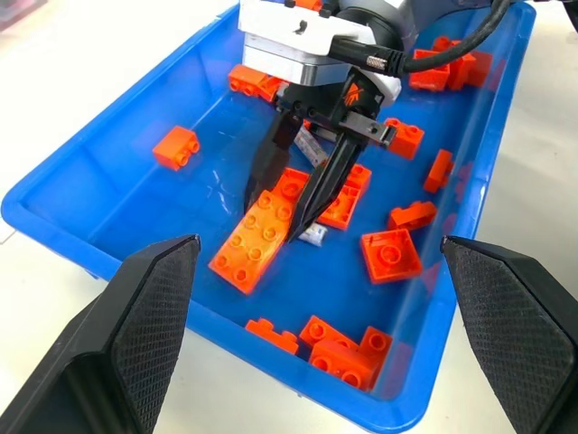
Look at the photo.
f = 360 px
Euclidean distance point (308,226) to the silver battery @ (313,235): 0.7 centimetres
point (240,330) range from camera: 15.6 centimetres
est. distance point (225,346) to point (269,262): 7.6 centimetres
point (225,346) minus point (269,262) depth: -6.9 centimetres
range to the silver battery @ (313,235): 23.0 centimetres
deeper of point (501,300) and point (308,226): point (308,226)
